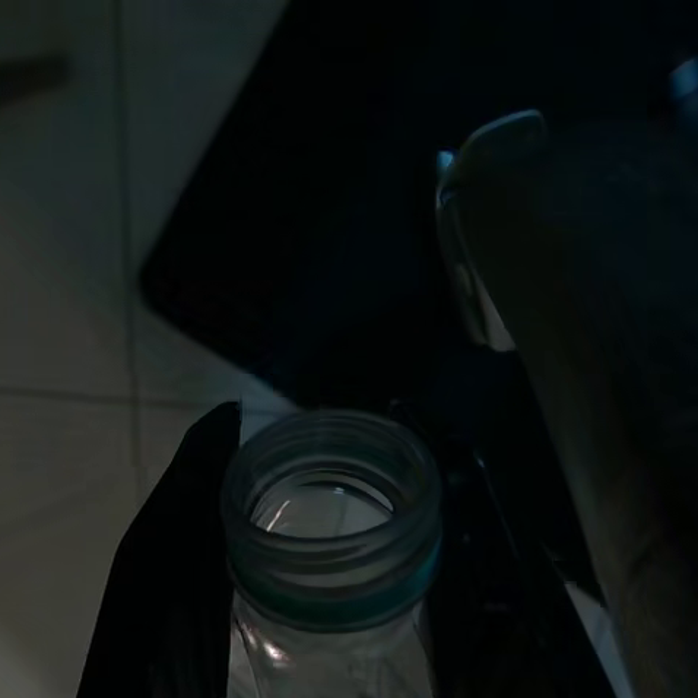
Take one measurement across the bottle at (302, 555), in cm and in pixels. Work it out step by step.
True span ≈ 2.5 cm
Edges: (228, 555), (438, 555)
Span in the image = 438 - 228 = 210 px
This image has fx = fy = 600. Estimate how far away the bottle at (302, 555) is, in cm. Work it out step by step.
Distance = focal length × true span / span in the image = 600 × 2.5 / 210 = 7.1 cm
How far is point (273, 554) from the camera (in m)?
0.068
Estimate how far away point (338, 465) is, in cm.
8.6
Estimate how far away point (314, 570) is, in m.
0.068
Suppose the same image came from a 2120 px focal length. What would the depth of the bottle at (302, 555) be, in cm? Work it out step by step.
Distance = focal length × true span / span in the image = 2120 × 2.5 / 210 = 25.2 cm
